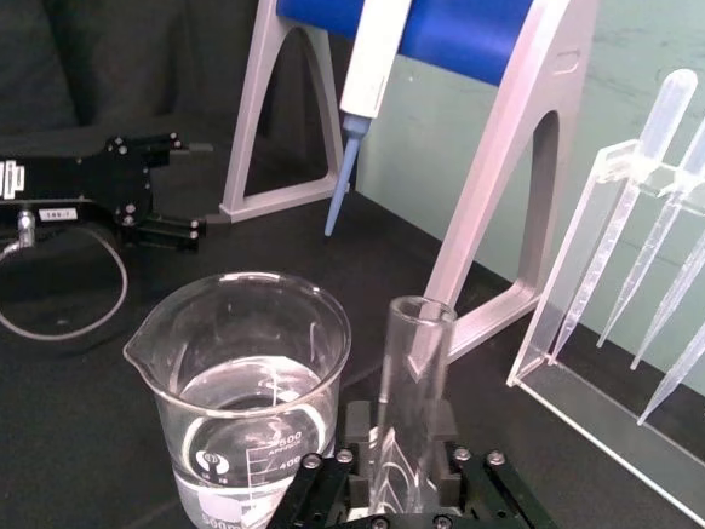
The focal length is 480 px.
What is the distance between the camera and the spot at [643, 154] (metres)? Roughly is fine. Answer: 0.26 metres.
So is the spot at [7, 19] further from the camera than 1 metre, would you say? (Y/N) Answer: N.
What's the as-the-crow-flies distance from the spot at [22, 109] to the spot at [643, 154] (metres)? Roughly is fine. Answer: 0.72 metres.
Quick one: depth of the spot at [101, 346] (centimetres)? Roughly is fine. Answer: 36 centimetres.
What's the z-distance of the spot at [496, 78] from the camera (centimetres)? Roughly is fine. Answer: 29 centimetres.
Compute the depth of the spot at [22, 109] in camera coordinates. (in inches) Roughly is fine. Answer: 25 inches.
